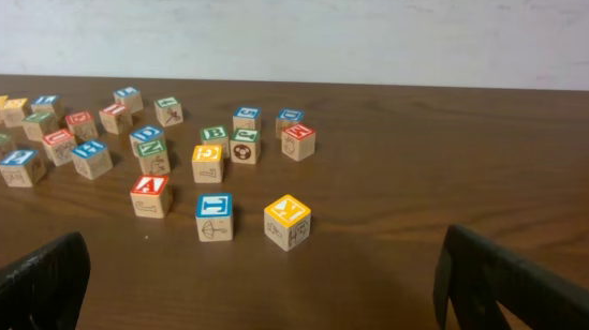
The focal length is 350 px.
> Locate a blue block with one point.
column 214, row 211
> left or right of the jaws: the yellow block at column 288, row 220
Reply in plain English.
To bring the tool in line with the yellow block at column 288, row 220, nudge it right.
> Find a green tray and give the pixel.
I can't find the green tray in this picture.
